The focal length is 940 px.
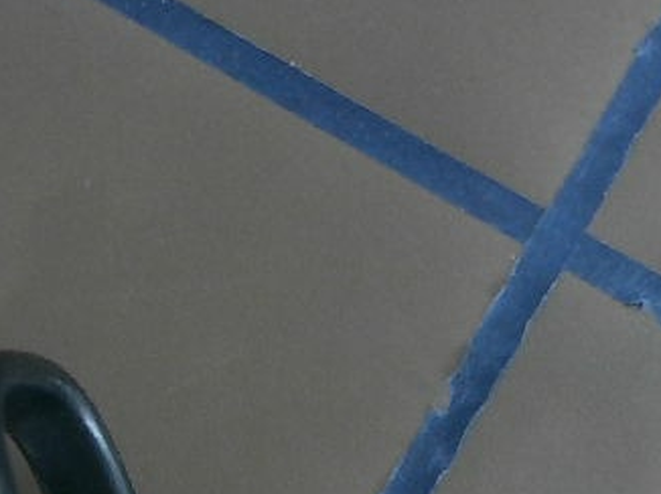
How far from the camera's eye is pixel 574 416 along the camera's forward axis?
0.20 m

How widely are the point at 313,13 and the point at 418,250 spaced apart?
62 mm

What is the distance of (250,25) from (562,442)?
0.391ft

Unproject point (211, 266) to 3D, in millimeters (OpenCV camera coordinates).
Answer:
(-27, 4, 213)

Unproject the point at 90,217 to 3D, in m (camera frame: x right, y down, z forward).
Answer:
(-0.055, -0.007, 0.216)

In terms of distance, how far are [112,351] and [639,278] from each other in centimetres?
11.8

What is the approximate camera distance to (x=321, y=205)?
0.704ft

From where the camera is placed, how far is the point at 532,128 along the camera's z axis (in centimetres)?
21.6

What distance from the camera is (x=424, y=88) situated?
0.22 m

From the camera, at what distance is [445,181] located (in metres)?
0.21

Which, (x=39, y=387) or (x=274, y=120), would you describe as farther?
(x=274, y=120)

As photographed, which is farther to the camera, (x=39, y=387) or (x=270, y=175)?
(x=270, y=175)

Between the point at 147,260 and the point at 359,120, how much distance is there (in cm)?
5.8

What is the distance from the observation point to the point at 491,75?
0.720ft

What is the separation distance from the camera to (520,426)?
0.664ft

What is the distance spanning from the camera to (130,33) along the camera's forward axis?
0.23m

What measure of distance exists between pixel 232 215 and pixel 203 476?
0.06 metres

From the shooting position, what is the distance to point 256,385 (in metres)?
0.21

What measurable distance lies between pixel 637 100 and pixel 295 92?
79 millimetres

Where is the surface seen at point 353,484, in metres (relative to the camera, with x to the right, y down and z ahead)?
(0.005, 0.051, 0.201)

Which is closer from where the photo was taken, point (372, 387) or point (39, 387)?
point (39, 387)
